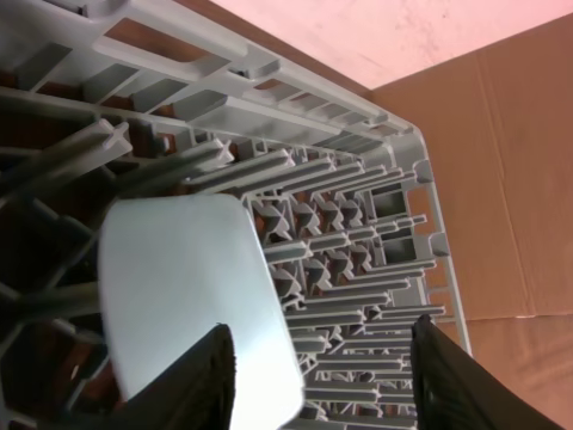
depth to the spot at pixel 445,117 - 599 mm
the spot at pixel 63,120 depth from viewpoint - 211 mm
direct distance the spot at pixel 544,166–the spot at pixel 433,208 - 194 mm
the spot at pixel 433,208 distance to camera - 487 mm
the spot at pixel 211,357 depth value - 77 mm
